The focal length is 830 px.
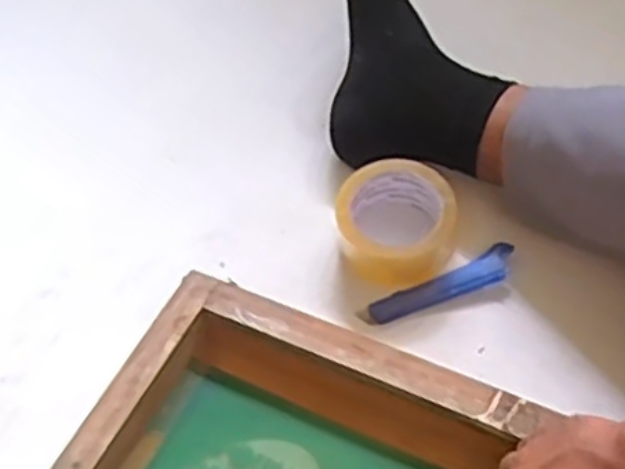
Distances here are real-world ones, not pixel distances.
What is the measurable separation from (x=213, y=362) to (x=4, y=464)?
17.4cm

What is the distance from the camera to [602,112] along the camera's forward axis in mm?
612

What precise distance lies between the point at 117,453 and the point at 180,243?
7.92 inches

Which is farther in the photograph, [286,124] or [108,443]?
[286,124]

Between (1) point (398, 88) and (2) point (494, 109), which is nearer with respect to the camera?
(2) point (494, 109)

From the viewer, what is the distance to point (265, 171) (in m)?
0.789

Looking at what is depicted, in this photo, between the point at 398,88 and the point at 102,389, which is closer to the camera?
the point at 102,389

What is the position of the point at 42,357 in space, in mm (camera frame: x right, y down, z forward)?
(-221, 102, 702)

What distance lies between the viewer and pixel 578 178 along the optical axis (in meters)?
0.628

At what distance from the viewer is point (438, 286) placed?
687mm

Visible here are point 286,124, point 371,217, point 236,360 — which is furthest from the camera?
point 286,124

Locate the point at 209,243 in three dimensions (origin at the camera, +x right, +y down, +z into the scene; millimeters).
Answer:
(-91, 8, 751)

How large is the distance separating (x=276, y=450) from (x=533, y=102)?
0.342 m

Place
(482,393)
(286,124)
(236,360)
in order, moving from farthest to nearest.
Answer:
1. (286,124)
2. (236,360)
3. (482,393)

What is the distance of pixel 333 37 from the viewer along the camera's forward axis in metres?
0.841

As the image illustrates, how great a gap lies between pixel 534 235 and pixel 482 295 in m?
0.077

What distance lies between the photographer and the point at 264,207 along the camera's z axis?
762 mm

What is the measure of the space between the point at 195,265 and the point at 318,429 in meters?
0.191

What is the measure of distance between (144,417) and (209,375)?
0.188 feet

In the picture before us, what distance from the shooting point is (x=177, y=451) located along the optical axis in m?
0.638

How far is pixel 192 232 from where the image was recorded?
75.9cm

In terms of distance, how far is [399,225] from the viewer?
0.733 meters

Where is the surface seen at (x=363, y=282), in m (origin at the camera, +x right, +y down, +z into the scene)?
(0.044, 0.041, 0.701)
